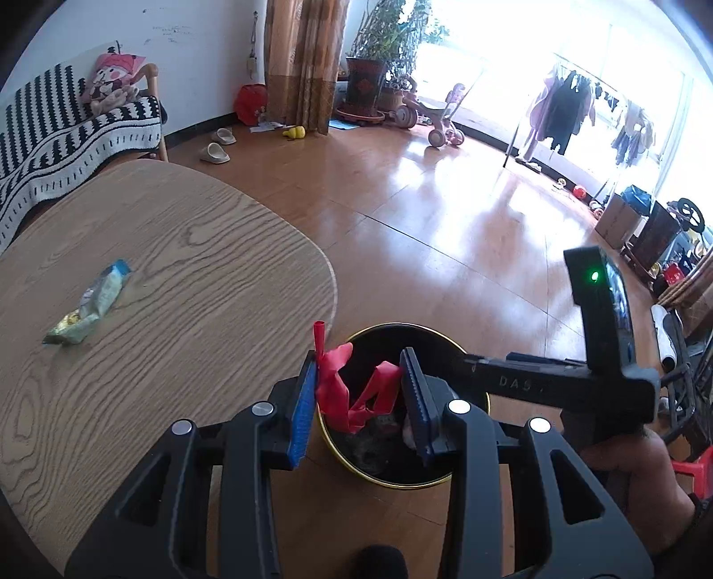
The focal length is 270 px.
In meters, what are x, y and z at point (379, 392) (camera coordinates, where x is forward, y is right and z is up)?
(0.115, 0.010, -0.046)

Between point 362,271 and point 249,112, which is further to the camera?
point 249,112

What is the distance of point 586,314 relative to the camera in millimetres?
118

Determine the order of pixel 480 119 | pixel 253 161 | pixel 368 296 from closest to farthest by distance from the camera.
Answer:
pixel 368 296 → pixel 253 161 → pixel 480 119

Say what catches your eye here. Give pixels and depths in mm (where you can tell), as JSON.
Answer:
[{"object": "wrapper", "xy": [89, 307]}, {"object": "bench", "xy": [178, 311], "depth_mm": 156}]

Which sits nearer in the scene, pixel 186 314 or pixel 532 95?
pixel 186 314

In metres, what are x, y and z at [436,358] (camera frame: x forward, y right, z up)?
(0.417, 0.127, -0.113)

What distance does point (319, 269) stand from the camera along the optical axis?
0.662 ft

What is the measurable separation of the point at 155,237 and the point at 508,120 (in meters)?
3.125

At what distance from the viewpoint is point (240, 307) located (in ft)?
0.553

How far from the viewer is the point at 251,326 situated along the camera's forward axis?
0.161m

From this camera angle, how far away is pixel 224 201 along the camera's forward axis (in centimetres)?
24.7

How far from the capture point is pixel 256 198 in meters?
1.026

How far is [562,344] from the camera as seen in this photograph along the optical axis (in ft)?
2.434

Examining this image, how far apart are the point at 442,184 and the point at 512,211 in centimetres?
44.2

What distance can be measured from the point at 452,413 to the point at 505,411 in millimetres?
673

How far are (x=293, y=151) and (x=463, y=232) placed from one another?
1.041 metres

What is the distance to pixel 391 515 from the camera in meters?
0.396
